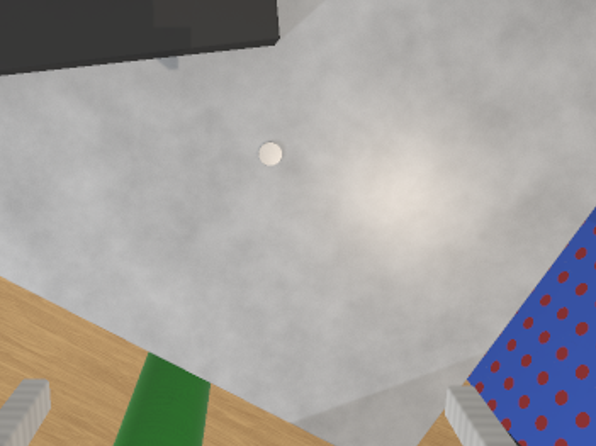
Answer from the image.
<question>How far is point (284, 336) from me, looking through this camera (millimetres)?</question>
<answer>436 mm</answer>
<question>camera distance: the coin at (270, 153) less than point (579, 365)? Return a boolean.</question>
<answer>true</answer>
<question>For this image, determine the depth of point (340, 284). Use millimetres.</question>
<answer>426 mm</answer>
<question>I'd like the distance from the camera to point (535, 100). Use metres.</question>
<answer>0.396 m</answer>
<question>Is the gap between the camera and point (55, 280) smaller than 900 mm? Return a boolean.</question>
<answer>true</answer>
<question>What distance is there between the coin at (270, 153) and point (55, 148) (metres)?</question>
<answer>0.169 m</answer>
